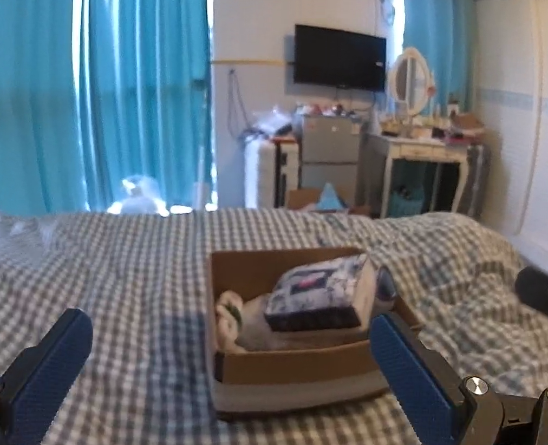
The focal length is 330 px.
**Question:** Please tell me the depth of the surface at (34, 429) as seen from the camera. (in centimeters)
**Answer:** 5.8 cm

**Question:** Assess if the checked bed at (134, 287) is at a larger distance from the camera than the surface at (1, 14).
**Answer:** No

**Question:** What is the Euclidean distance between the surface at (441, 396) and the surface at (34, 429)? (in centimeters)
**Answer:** 10.6 cm

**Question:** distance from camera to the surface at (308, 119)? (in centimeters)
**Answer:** 196.8 cm

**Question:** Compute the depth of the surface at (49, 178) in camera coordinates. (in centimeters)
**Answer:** 151.0 cm

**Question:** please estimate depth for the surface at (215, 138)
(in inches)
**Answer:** 89.7 in

